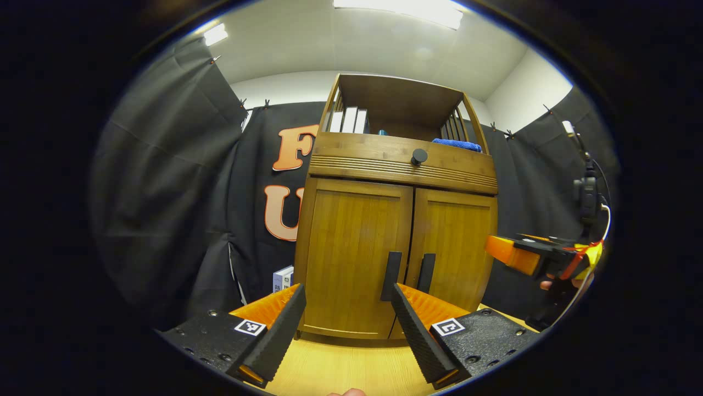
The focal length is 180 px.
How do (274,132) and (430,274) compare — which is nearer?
(430,274)

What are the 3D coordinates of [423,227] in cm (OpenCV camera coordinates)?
(18.3, 7.6, 40.8)

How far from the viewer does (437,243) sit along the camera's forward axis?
400 millimetres

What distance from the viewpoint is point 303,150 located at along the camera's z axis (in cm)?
91.0

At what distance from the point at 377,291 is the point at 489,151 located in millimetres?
1202

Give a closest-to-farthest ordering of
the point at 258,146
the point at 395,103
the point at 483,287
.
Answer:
1. the point at 483,287
2. the point at 395,103
3. the point at 258,146

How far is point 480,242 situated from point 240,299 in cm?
124.4

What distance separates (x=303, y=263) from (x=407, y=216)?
0.937 feet

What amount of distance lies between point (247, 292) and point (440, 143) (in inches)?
51.42

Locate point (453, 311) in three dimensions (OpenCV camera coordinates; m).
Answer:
(0.069, 0.083, 0.079)

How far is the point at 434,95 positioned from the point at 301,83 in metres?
1.252

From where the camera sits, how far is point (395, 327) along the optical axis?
0.358 m

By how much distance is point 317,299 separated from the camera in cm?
38.3

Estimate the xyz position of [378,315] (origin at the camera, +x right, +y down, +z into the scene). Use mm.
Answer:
(74, 339, 366)

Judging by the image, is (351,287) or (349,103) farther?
(349,103)

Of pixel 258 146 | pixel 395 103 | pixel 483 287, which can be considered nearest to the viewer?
pixel 483 287

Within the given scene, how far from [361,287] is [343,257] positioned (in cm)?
9.8

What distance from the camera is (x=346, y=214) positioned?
16.54 inches

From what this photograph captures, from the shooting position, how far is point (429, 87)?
1.896ft

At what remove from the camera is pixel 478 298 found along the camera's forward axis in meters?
0.353

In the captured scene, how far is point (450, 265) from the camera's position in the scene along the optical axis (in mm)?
385

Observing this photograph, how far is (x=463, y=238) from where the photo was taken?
0.392 m

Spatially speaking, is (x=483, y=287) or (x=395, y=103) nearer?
(x=483, y=287)
